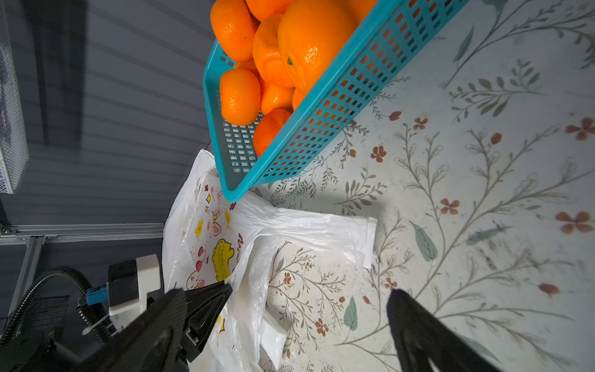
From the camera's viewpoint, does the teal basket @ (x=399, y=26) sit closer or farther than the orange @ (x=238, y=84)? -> closer
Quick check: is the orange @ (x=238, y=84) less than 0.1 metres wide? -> yes
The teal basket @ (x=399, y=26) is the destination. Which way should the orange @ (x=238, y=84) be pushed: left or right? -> right
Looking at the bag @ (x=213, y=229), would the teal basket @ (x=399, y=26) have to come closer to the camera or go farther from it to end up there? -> farther
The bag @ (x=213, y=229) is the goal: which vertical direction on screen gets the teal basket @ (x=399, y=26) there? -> down
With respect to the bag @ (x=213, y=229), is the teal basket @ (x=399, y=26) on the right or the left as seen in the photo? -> right
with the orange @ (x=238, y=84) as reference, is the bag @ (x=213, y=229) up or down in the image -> down
